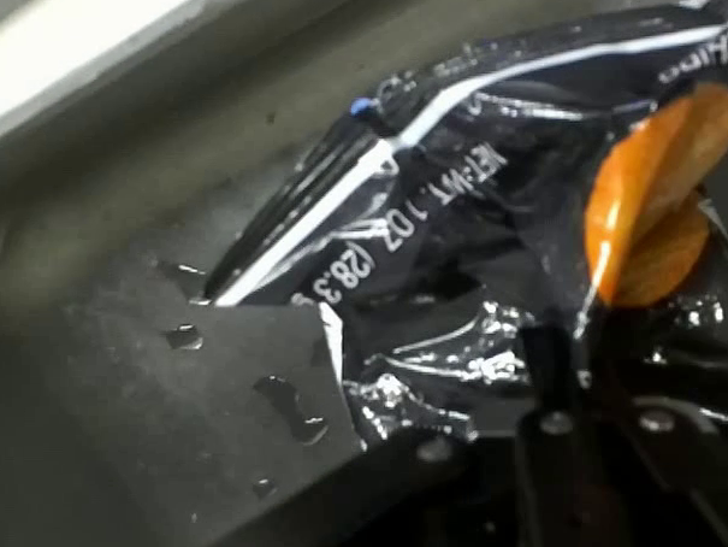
Question: Which sits closer to the camera, pixel (710, 477) or the black packet at (486, 216), in this frame?
Answer: Pixel (710, 477)

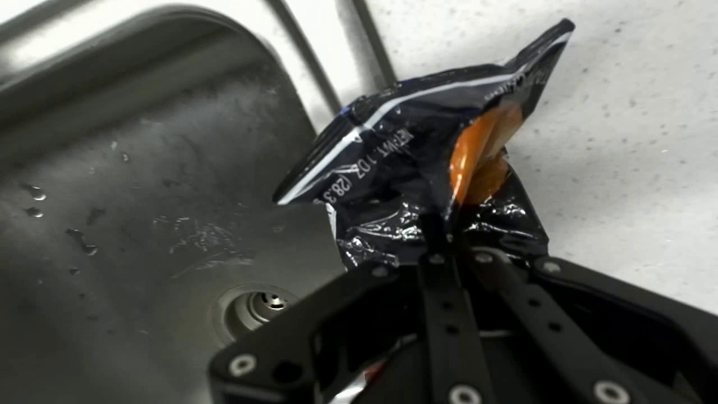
Question: Which sits closer to the camera, pixel (226, 281) or the counter at (628, 140), in this frame?
Answer: The counter at (628, 140)

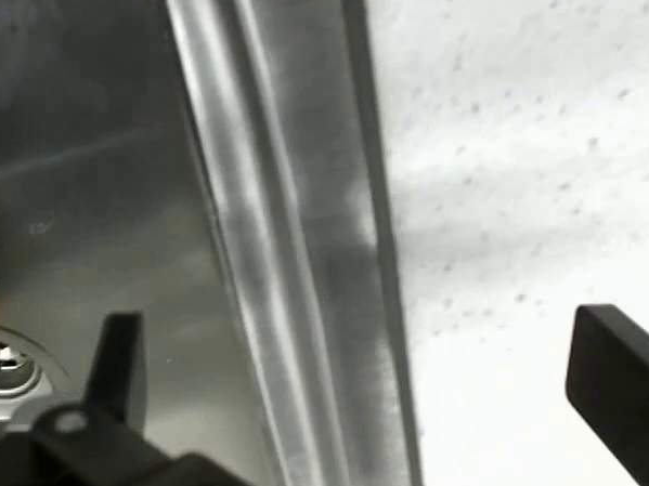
Question: Which sits closer to the camera, pixel (518, 215) or the drain at (13, 378), in this frame?
Answer: Pixel (518, 215)

